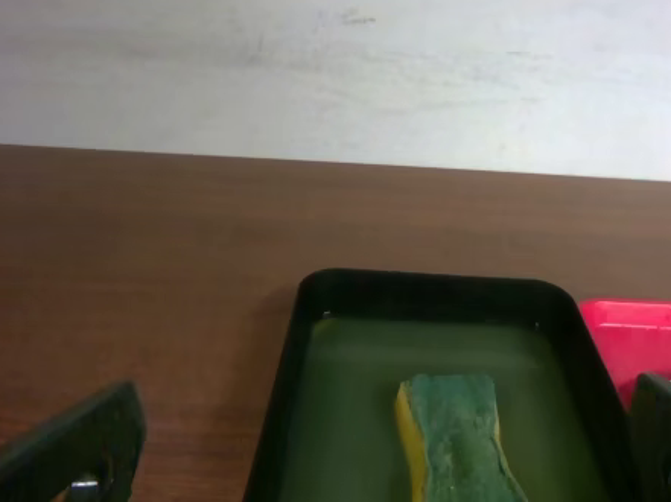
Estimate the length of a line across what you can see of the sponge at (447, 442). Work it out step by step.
Actual size: about 4.9 cm
Edges: (406, 451), (498, 432)
Size in pixels = sqrt((498 - 406)^2 + (451 - 432)^2) = 94 px
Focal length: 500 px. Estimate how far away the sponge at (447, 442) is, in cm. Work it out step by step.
Depth = focal length * actual size / size in pixels = 500 * 4.9 / 94 = 26.1 cm
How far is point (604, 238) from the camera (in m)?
0.497
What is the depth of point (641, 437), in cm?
9.1
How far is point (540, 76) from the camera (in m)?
0.565
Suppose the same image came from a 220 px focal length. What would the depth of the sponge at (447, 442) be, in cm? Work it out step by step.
Depth = focal length * actual size / size in pixels = 220 * 4.9 / 94 = 11.5 cm
